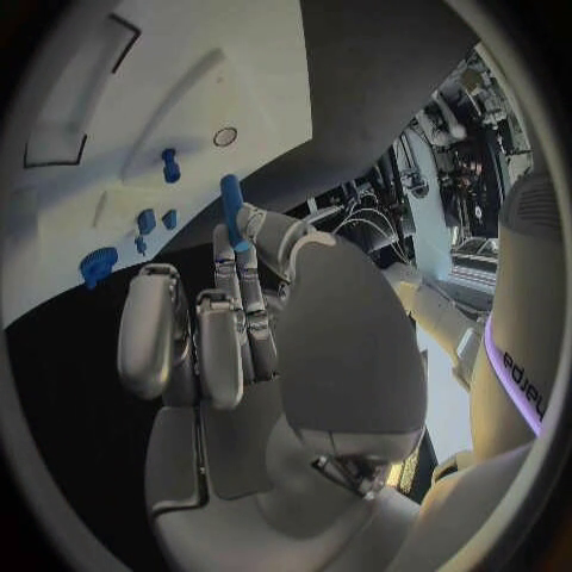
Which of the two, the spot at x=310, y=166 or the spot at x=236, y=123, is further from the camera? the spot at x=310, y=166
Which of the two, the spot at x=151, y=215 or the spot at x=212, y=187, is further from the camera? the spot at x=212, y=187
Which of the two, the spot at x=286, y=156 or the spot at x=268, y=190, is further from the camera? the spot at x=268, y=190
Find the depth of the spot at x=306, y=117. 14.3 centimeters
